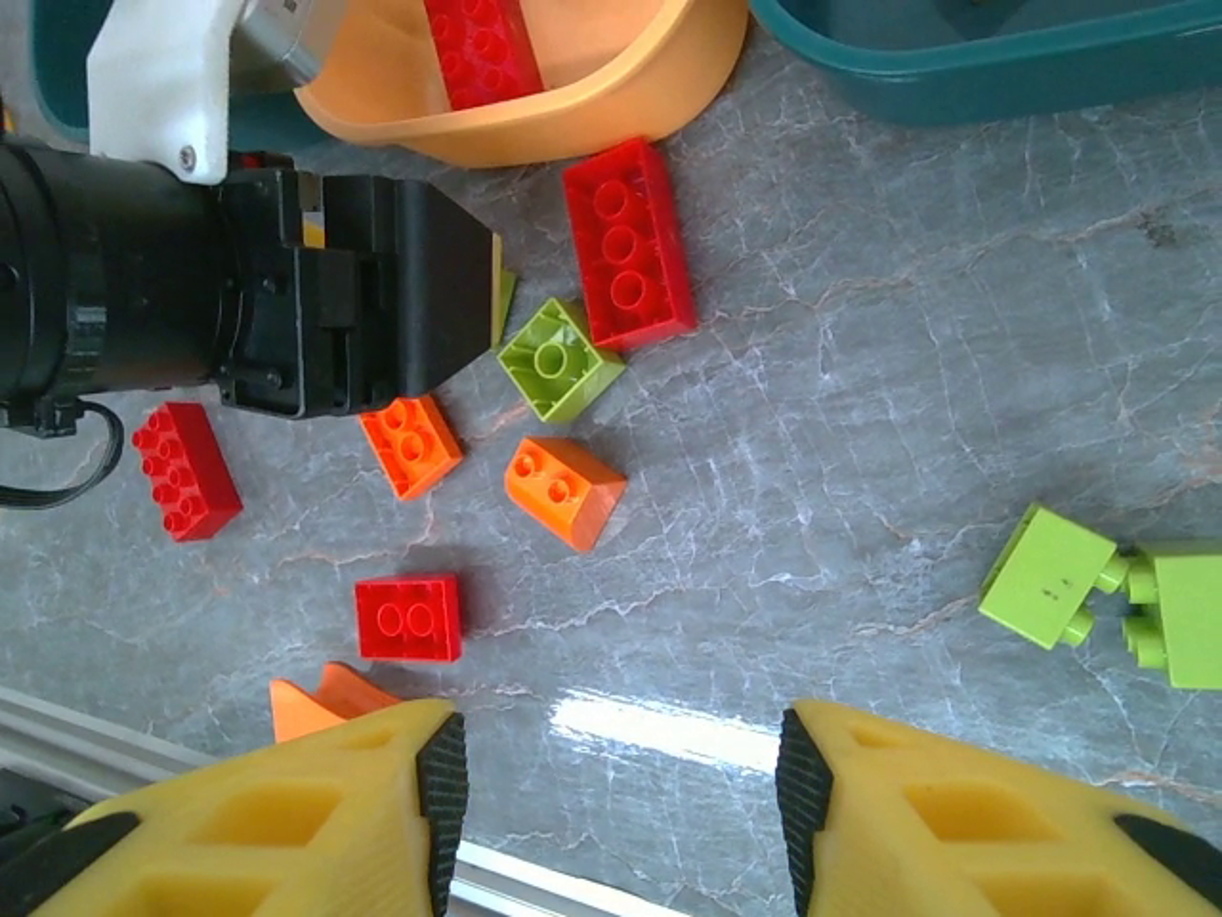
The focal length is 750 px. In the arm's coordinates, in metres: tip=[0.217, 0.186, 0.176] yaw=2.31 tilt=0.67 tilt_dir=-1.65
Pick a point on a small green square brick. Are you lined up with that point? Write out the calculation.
Small green square brick: at (554, 362)
Spot straight below the gripper: (865, 570)
Offset right in the picture ≈ -0.103 m
Offset up in the picture ≈ 0.071 m
Picture right, in the arm's axes = (cos(yaw), sin(yaw)) = (cos(2.31), sin(2.31)) = (-0.674, 0.739)
Picture up, in the arm's axes = (-sin(yaw), cos(yaw)) = (-0.739, -0.674)
Move = offset right * picture right + offset up * picture up = -0.103 * (-0.674, 0.739) + 0.071 * (-0.739, -0.674) = (0.017, -0.124) m
Target = tip + move = (0.217, 0.186) + (0.017, -0.124) = (0.234, 0.062) m
Distance to move = sqrt(0.017^2 + (-0.124)^2) = 0.125 m
Lined up (within 0.02 m)? 0.125 >= 0.02, so no
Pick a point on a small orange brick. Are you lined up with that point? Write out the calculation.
Small orange brick: at (409, 434)
Spot straight below the gripper: (865, 570)
Offset right in the picture ≈ -0.174 m
Offset up in the picture ≈ 0.046 m
Picture right, in the arm's axes = (cos(yaw), sin(yaw)) = (cos(2.31), sin(2.31)) = (-0.674, 0.739)
Picture up, in the arm's axes = (-sin(yaw), cos(yaw)) = (-0.739, -0.674)
Move = offset right * picture right + offset up * picture up = -0.174 * (-0.674, 0.739) + 0.046 * (-0.739, -0.674) = (0.083, -0.160) m
Target = tip + move = (0.217, 0.186) + (0.083, -0.160) = (0.300, 0.026) m
Distance to move = sqrt(0.083^2 + (-0.160)^2) = 0.180 m
Lined up (within 0.02 m)? 0.180 >= 0.02, so no
